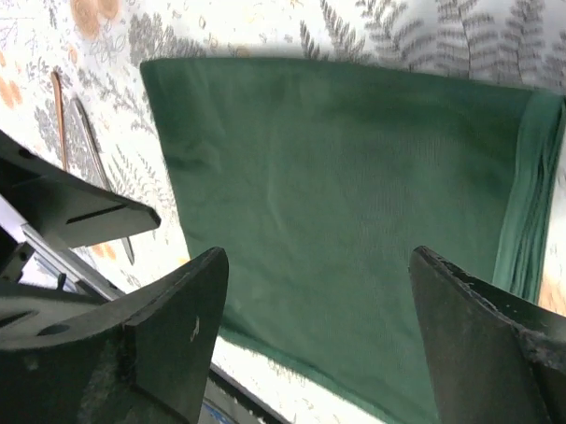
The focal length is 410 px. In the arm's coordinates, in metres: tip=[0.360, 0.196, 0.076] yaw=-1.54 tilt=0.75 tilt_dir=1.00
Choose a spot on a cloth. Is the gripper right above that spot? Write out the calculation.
Cloth: at (345, 162)
Going straight down, the gripper lands at: (405, 189)
Error right in the picture ≈ -0.036 m
Error up in the picture ≈ 0.005 m
Picture right, in the arm's axes = (cos(yaw), sin(yaw)) = (cos(-1.54), sin(-1.54)) = (0.031, -1.000)
Picture up, in the arm's axes = (-sin(yaw), cos(yaw)) = (1.000, 0.031)
Move = error right × picture right + error up × picture up = -0.036 × (0.031, -1.000) + 0.005 × (1.000, 0.031) = (0.004, 0.036) m
New position = tip + move = (0.360, 0.196) + (0.004, 0.036) = (0.364, 0.232) m
Length of the move = √(0.004² + 0.036²) = 0.036 m
Lined up (within 0.02 m)? 0.036 ≥ 0.02, so no
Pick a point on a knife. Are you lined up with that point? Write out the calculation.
Knife: at (78, 104)
Going straight down, the gripper lands at: (405, 189)
Error right in the picture ≈ -0.341 m
Error up in the picture ≈ -0.005 m, after correcting for the viewing angle (in raw pixels, the point is above the landing spot)
Picture right, in the arm's axes = (cos(yaw), sin(yaw)) = (cos(-1.54), sin(-1.54)) = (0.031, -1.000)
Picture up, in the arm's axes = (-sin(yaw), cos(yaw)) = (1.000, 0.031)
Move = error right × picture right + error up × picture up = -0.341 × (0.031, -1.000) + (-0.005) × (1.000, 0.031) = (-0.016, 0.341) m
New position = tip + move = (0.360, 0.196) + (-0.016, 0.341) = (0.344, 0.537) m
Length of the move = √((-0.016)² + 0.341²) = 0.341 m
Lined up (within 0.02 m)? 0.341 ≥ 0.02, so no
